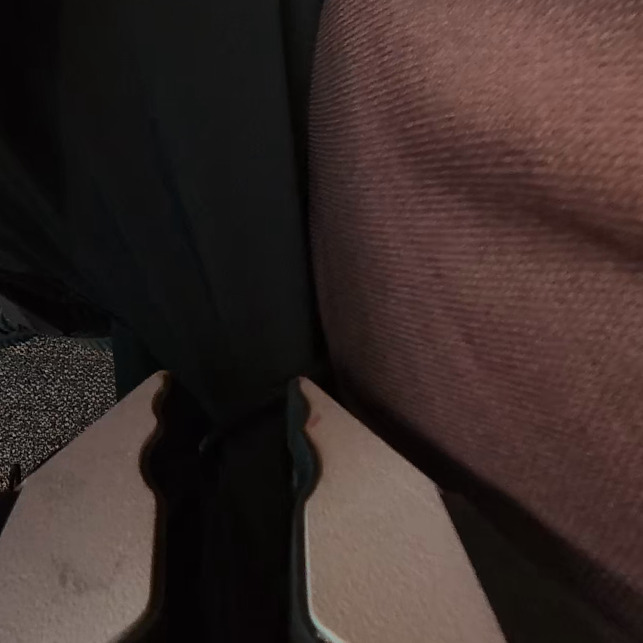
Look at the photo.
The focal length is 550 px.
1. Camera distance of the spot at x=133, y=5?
13.5 cm.
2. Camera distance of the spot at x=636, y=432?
8.3 cm.
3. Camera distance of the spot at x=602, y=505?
9.0 cm.
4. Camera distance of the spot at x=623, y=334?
8.2 cm.
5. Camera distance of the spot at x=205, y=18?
12.9 cm.
